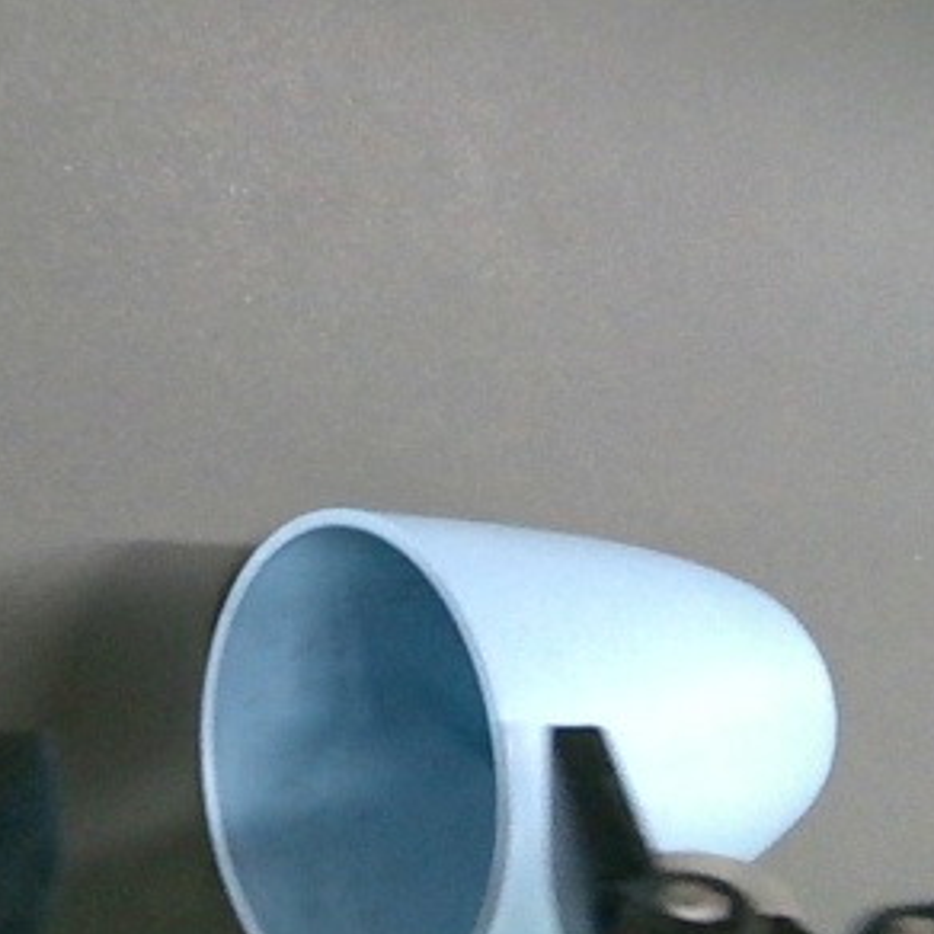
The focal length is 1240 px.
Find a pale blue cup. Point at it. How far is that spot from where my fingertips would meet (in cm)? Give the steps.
Where the fingertips would meet: pixel (303, 837), depth ≈ 16.4 cm
Pale blue cup: pixel (404, 657), depth ≈ 21.2 cm
Ahead = object depth - fingertip depth = 21.2 - 16.4 = 4.8 cm
Right of the fingertips ≈ 1.4 cm
Down from the fingertips ≈ -1.3 cm
Total distance = sqrt(ahead^2 + right^2 + down^2) = sqrt(4.8^2 + 1.4^2 + (-1.3)^2) = 5.2 cm
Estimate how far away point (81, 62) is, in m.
0.210
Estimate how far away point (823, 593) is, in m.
0.336
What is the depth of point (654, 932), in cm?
10.9
